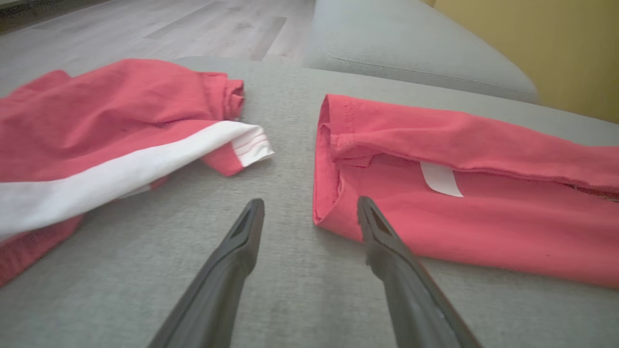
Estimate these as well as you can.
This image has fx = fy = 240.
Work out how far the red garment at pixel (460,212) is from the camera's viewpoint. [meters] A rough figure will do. I'd estimate 0.16 m.
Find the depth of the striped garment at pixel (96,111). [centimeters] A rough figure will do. Somewhere near 14 cm.
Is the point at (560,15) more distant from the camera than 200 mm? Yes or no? yes
